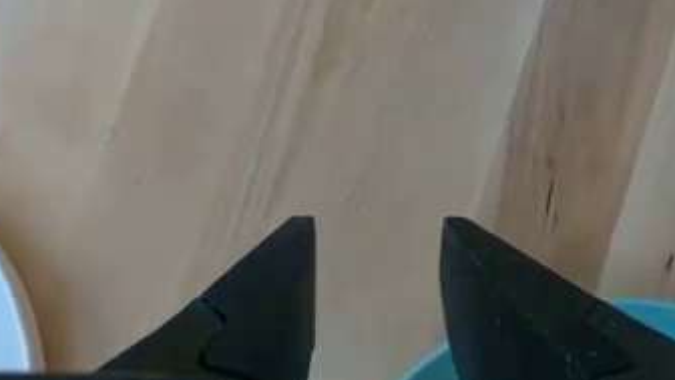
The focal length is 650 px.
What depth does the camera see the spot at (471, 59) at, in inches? 8.9 in
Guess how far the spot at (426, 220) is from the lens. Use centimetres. 22.5 cm
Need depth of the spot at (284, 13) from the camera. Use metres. 0.234 m
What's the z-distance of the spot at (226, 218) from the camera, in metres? 0.234 m
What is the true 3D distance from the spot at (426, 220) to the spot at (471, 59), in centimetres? 5.8 cm
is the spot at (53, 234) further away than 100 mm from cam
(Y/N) Y
